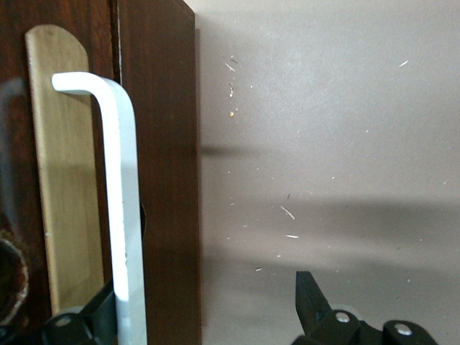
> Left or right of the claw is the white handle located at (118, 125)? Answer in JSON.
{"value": "left"}
